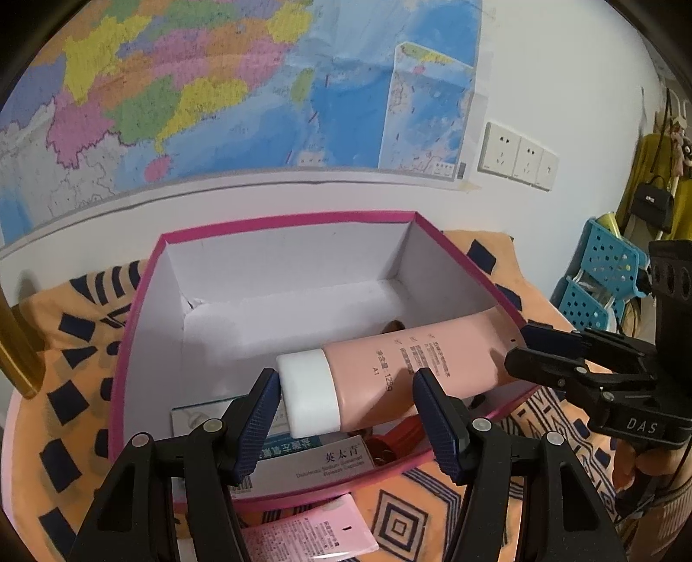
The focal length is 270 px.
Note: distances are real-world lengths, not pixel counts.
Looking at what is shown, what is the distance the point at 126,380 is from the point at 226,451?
111mm

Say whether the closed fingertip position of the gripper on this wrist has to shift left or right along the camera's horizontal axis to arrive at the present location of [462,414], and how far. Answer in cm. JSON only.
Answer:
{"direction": "right", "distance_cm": 3.9}

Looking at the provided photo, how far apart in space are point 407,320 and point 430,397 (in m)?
0.229

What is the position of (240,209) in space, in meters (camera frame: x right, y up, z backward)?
(-0.130, 0.116, -0.292)

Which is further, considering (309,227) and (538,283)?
(538,283)

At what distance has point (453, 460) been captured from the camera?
63 mm

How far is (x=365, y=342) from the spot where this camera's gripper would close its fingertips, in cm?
1.9

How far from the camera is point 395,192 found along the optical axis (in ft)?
1.131

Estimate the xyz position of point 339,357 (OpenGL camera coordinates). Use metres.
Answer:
(-0.004, -0.025, -0.122)

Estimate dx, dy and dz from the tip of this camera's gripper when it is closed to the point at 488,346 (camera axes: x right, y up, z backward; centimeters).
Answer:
(8.7, 0.9, -1.7)

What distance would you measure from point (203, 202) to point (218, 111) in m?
0.112

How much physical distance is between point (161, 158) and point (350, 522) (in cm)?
39.1

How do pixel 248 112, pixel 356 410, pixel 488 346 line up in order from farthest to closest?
pixel 248 112, pixel 488 346, pixel 356 410

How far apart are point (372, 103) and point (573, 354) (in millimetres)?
327

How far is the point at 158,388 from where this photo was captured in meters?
0.163

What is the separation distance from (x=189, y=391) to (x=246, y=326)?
9.8 centimetres

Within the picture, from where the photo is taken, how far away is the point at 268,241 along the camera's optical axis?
0.267 m

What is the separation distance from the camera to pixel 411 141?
29.8 cm

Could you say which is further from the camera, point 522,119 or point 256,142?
point 522,119

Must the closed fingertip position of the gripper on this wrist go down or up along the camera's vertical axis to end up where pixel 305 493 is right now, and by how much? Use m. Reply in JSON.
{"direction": "down", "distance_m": 0.045}

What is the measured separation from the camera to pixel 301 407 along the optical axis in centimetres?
10.6

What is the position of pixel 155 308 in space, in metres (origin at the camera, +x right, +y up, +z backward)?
(-0.164, -0.003, -0.186)

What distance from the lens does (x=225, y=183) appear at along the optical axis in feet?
0.870

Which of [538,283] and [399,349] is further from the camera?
[538,283]

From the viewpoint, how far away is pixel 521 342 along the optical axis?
16.0cm

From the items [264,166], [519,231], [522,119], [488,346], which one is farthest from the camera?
[519,231]

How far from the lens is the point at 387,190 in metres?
0.339
